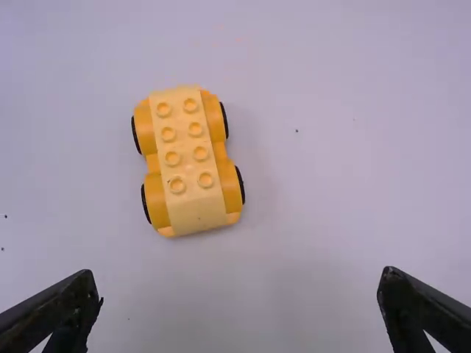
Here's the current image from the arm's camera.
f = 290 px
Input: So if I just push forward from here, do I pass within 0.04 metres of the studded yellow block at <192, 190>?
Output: Yes.
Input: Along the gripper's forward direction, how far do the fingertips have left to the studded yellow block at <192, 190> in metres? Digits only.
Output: 0.07
